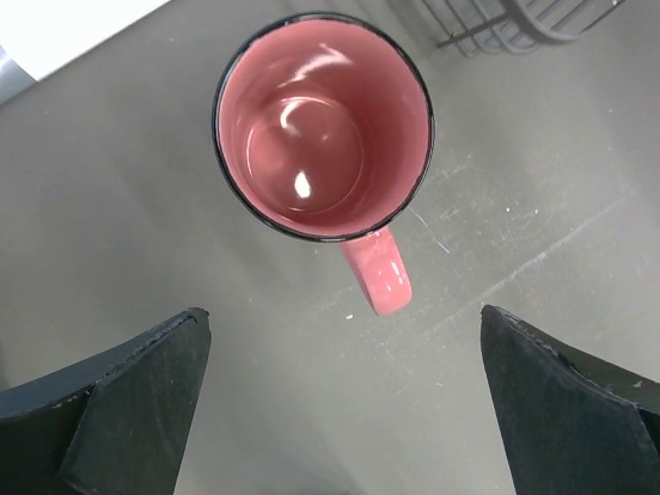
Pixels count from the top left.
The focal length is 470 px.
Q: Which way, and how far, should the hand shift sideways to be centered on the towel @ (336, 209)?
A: not visible
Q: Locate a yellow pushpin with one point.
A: not in frame
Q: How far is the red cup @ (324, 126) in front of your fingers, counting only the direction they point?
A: 16.7cm
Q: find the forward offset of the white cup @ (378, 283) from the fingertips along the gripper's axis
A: not in view
